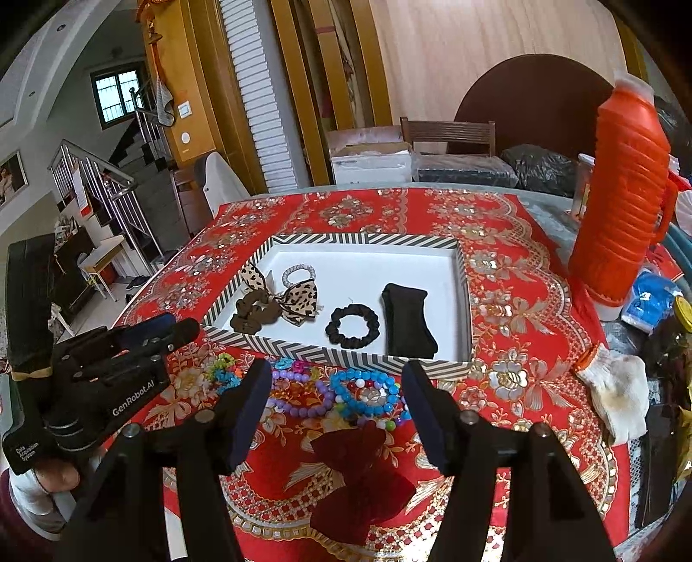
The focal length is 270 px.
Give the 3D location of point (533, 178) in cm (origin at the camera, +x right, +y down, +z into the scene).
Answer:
(65.3, -38.3, 61.8)

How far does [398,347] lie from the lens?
253mm

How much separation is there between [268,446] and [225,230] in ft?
1.932

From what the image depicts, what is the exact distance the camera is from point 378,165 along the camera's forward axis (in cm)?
74.3

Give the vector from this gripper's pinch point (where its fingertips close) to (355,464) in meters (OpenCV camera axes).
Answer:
(0.017, 0.106, 0.062)

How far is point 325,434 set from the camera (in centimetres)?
21.3

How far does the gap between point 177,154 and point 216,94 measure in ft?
1.414

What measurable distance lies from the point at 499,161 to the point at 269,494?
98.3 centimetres

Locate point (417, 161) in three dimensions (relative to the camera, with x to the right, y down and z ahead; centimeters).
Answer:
(26.2, -42.1, 72.6)

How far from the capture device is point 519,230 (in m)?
0.427

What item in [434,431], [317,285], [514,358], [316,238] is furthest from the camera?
[316,238]

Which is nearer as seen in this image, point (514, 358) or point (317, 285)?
point (514, 358)

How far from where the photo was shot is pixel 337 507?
0.154 m

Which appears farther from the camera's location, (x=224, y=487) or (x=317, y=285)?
(x=317, y=285)

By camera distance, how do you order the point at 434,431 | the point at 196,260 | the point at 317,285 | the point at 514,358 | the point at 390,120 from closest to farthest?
the point at 434,431 → the point at 514,358 → the point at 317,285 → the point at 196,260 → the point at 390,120

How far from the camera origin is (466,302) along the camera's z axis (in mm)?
282

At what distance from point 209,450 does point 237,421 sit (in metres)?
0.016

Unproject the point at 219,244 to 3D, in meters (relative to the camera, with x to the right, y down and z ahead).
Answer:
(-0.280, -0.125, 0.595)

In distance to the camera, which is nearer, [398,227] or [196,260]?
[398,227]

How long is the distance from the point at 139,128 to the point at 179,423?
4644 mm

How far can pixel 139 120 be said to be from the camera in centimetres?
235.1

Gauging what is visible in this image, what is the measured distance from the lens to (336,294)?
373 millimetres

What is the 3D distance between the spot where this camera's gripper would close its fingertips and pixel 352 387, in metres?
0.141

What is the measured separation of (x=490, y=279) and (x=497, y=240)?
0.125 metres

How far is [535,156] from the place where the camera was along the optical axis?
23.81 inches

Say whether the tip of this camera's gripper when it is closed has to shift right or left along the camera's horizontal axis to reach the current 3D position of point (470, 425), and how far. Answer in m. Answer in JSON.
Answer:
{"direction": "right", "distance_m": 0.043}

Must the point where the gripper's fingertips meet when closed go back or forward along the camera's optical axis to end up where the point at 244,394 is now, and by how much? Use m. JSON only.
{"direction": "back", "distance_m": 0.037}
